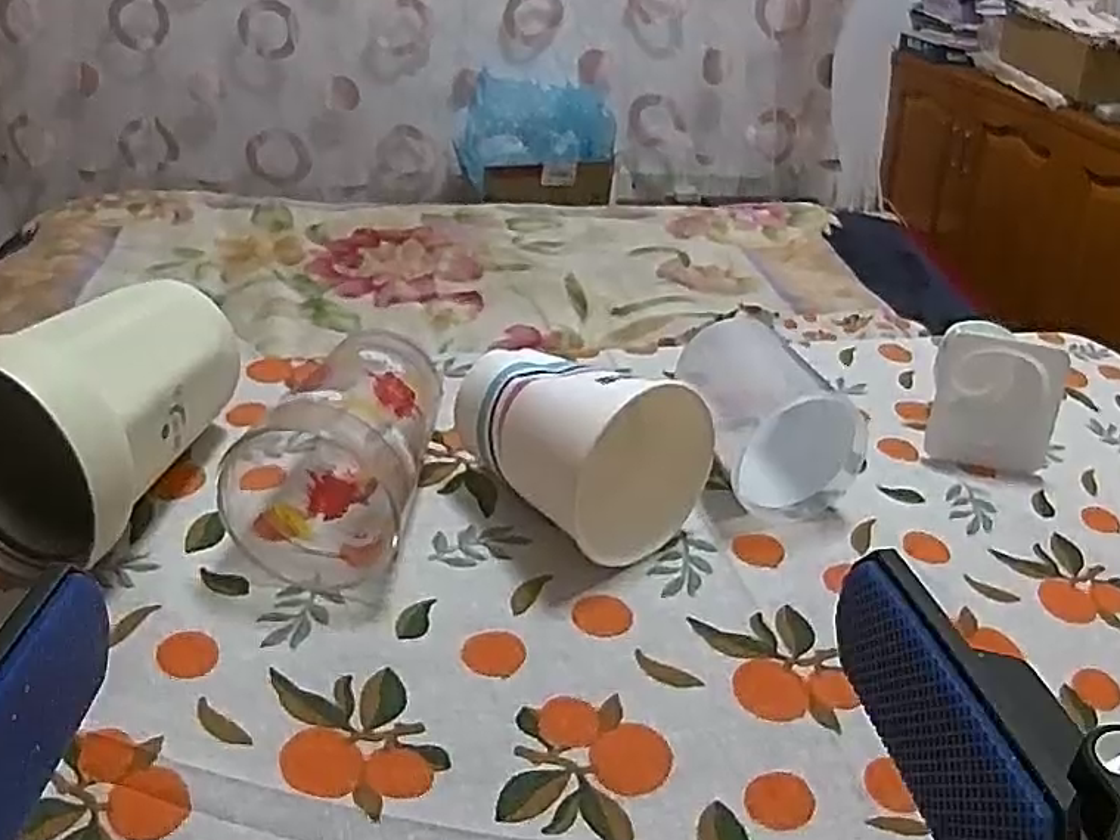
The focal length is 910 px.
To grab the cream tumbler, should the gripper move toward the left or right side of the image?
left
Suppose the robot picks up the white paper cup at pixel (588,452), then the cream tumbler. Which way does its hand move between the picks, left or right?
left
